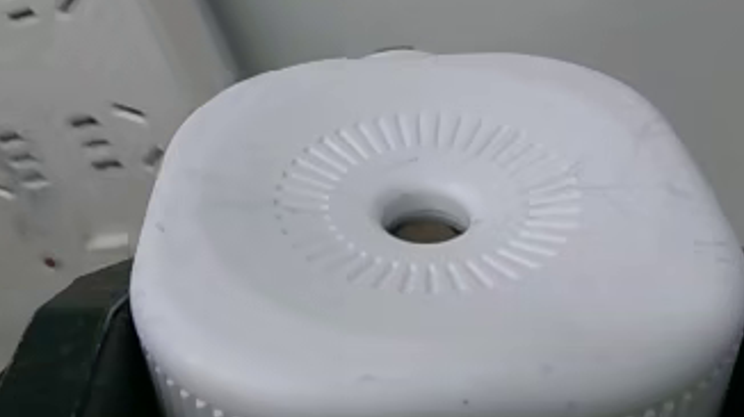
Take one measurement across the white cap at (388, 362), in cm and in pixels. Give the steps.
Real size ≈ 4.7 cm
Opposite edges: (151, 362), (729, 362)
Size in pixels = 729 - 151 = 578 px
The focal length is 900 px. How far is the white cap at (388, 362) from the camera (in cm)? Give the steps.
Depth = focal length · real size / size in pixels = 900 · 4.7 / 578 = 7.3 cm
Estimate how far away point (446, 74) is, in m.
0.105
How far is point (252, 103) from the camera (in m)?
0.100
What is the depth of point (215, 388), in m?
0.069
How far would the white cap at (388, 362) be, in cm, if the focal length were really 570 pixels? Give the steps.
Depth = focal length · real size / size in pixels = 570 · 4.7 / 578 = 4.6 cm
